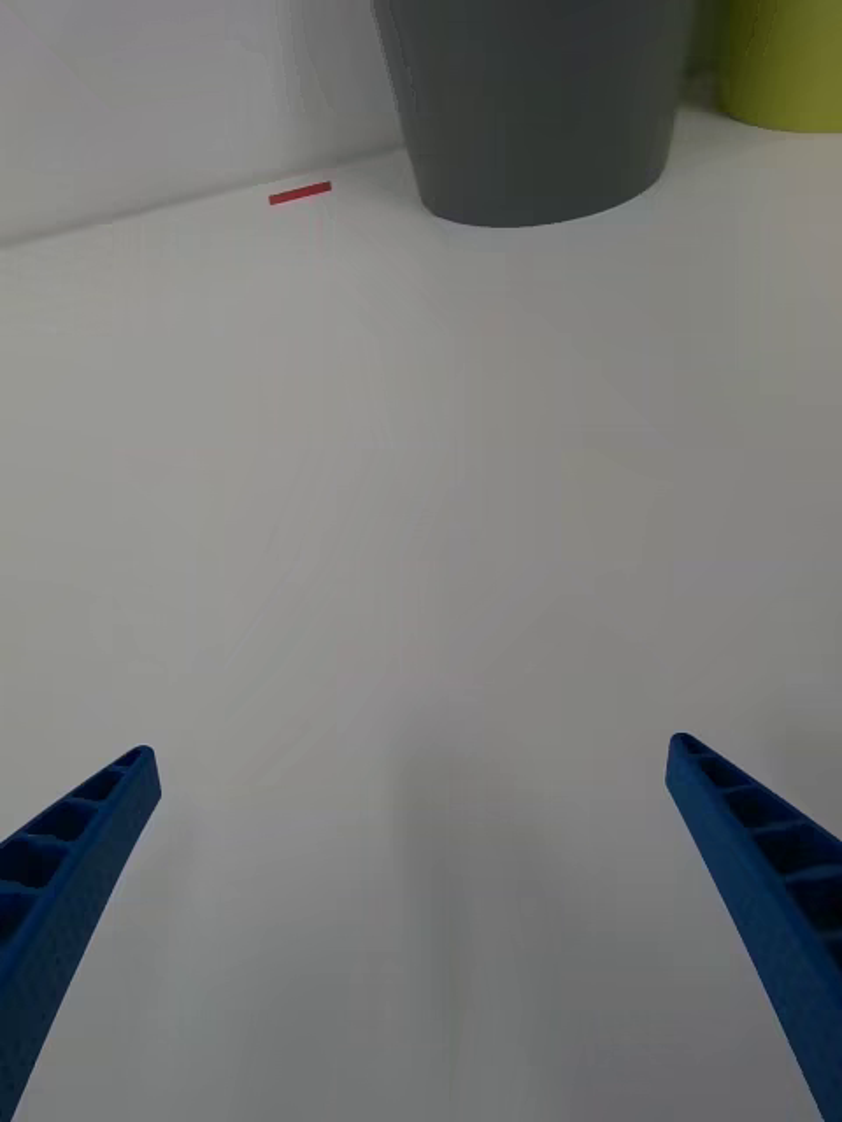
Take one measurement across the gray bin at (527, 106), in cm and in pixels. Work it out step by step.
Real span ≈ 15.8 cm
Edges: (399, 113), (676, 113)
Span in pixels = 676 − 399 = 277 px
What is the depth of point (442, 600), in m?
0.226
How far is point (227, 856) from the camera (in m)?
0.182
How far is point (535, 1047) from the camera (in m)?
0.144
